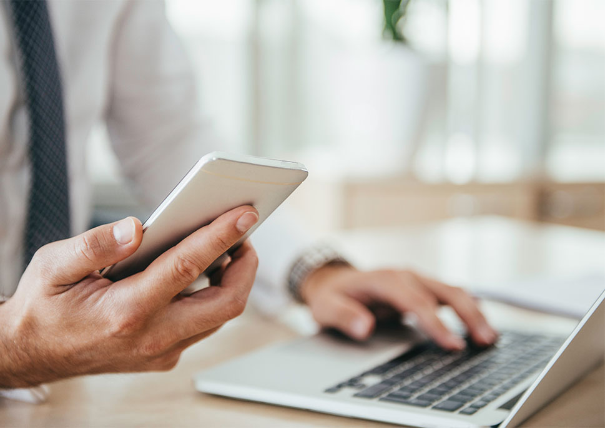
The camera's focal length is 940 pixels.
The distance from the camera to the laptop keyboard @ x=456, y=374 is 0.712 metres.
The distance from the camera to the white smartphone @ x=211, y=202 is 0.567 metres.
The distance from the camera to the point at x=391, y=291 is 0.844 metres.
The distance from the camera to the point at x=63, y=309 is 0.585 metres.
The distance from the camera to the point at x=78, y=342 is 0.598 metres.
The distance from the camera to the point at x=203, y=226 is 0.592 metres.
